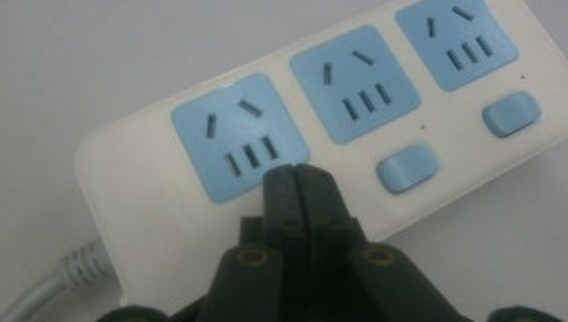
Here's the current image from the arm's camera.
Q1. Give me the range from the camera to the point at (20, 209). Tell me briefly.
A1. 0.13m or so.

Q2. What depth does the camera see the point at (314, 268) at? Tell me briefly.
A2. Estimated at 0.08m.

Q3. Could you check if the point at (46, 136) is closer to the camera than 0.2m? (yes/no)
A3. Yes

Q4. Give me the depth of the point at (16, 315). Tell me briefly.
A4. Roughly 0.11m from the viewpoint.

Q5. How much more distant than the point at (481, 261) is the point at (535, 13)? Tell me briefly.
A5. 0.03m farther.

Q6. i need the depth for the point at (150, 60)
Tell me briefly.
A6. About 0.15m from the camera.

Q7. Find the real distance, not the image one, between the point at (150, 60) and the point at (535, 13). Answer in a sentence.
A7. That's roughly 0.17m.

